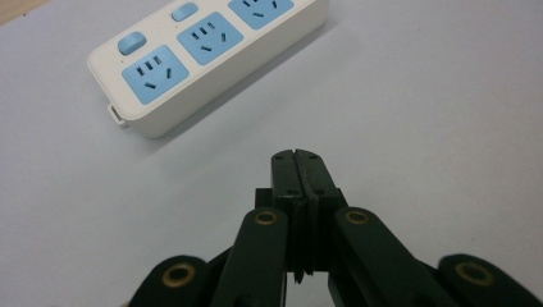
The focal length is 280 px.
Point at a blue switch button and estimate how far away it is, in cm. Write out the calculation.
Location: (132, 41)
Opposite edges: (119, 50), (143, 34)
Apparent size = √((143 − 119)² + (50 − 34)²) = 29 px
True size ≈ 1.8 cm
Distance from the camera = focal length × true size ÷ apparent size = 280 × 1.8 ÷ 29 = 17.4 cm
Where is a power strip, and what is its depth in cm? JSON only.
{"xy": [186, 54], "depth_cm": 17.8}
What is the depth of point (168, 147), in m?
0.188
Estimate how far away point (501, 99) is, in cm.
18.4
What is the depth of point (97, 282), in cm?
15.9
